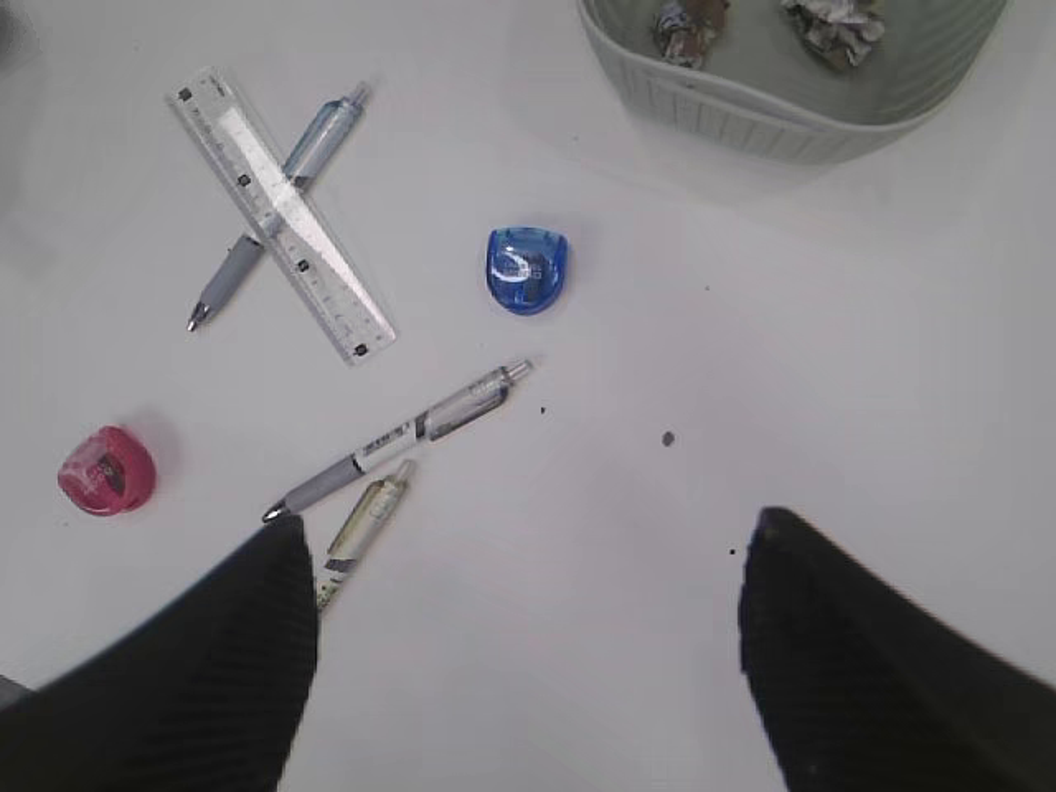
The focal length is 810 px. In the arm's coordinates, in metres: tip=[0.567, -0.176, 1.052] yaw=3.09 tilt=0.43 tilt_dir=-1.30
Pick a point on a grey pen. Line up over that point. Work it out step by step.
Grey pen: pixel (489, 391)
Spot straight below the gripper: (594, 409)
Gap right in the picture ≈ -0.050 m
Gap up in the picture ≈ 0.008 m
Picture right, in the arm's axes = (cos(yaw), sin(yaw)) = (cos(3.09), sin(3.09)) = (-0.999, 0.052)
Picture up, in the arm's axes = (-sin(yaw), cos(yaw)) = (-0.052, -0.999)
Move = gap right × picture right + gap up × picture up = -0.050 × (-0.999, 0.052) + 0.008 × (-0.052, -0.999) = (0.050, -0.011) m
Target = tip + move = (0.567, -0.176) + (0.050, -0.011) = (0.617, -0.187) m
Length of the move = √(0.050² + (-0.011)²) = 0.051 m
Already lined up (within 0.02 m)? 0.051 ≥ 0.02, so no
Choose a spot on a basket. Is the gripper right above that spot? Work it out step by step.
Basket: pixel (764, 98)
Spot straight below the gripper: (594, 409)
Gap right in the picture ≈ 0.063 m
Gap up in the picture ≈ 0.114 m
Picture right, in the arm's axes = (cos(yaw), sin(yaw)) = (cos(3.09), sin(3.09)) = (-0.999, 0.052)
Picture up, in the arm's axes = (-sin(yaw), cos(yaw)) = (-0.052, -0.999)
Move = gap right × picture right + gap up × picture up = 0.063 × (-0.999, 0.052) + 0.114 × (-0.052, -0.999) = (-0.069, -0.111) m
Target = tip + move = (0.567, -0.176) + (-0.069, -0.111) = (0.498, -0.287) m
Length of the move = √((-0.069)² + (-0.111)²) = 0.131 m
Lined up (within 0.02 m)? 0.131 ≥ 0.02, so no
